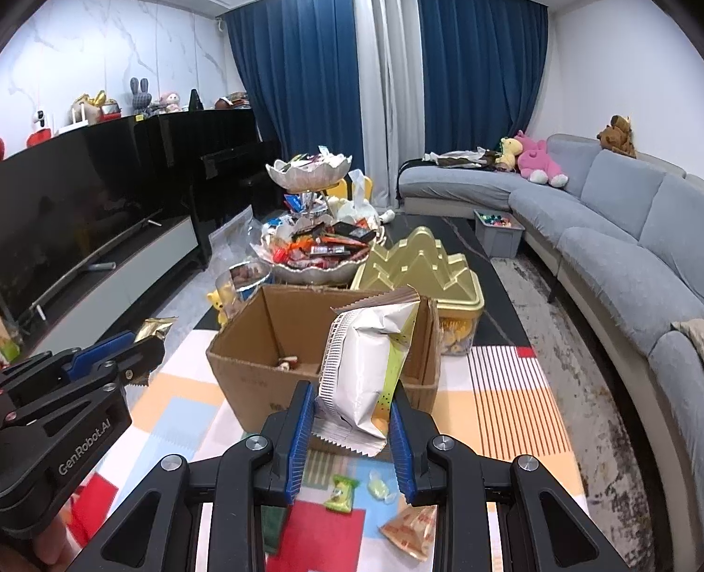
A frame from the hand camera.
the spot at pixel (490, 298) distance from viewpoint - 57.7 cm
deeper of the spot at pixel (543, 308) and the spot at pixel (403, 272) - the spot at pixel (543, 308)
viewer distance to the spot at pixel (509, 399) - 35.8 cm
the spot at pixel (348, 503) distance to camera - 24.8 cm
the spot at pixel (290, 72) distance from lens - 202.8 cm
the spot at pixel (293, 97) depth estimate - 215.7 cm
the spot at pixel (290, 72)–the spot at pixel (293, 97) distance - 26.5 cm
